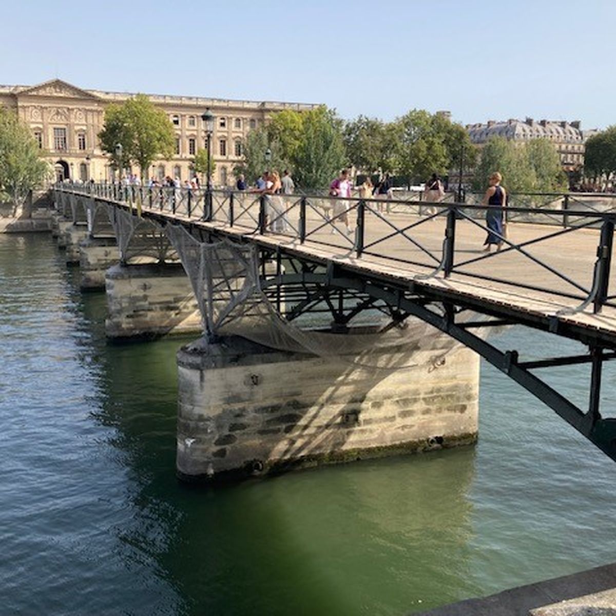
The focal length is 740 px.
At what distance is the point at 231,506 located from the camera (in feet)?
46.7

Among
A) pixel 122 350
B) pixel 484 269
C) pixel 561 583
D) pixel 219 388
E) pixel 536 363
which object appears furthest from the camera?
pixel 122 350

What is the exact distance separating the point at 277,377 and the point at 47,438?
607 cm

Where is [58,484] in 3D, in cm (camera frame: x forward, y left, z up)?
(1493, 503, -356)

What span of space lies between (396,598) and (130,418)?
982 centimetres

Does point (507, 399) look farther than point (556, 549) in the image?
Yes

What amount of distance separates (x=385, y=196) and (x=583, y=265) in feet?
63.2

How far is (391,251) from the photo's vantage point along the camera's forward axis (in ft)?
38.8

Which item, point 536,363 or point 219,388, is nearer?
point 536,363

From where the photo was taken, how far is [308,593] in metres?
11.4

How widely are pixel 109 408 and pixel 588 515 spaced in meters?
12.3

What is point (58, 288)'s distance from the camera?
38.8m

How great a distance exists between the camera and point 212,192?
19016 mm

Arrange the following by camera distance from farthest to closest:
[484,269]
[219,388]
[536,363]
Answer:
[219,388], [484,269], [536,363]

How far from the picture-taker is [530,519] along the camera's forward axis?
1338cm

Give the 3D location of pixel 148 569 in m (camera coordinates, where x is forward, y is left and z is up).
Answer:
(12.13, 2.61, -4.28)

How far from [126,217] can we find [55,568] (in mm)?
19361

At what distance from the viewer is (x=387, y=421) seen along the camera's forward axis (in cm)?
1633

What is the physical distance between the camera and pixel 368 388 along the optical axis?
1608 centimetres

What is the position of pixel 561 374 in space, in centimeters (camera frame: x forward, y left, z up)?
(2106, -721, -190)

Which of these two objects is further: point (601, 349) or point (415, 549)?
point (415, 549)

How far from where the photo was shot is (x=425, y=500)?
1461 cm

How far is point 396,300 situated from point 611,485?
25.3ft
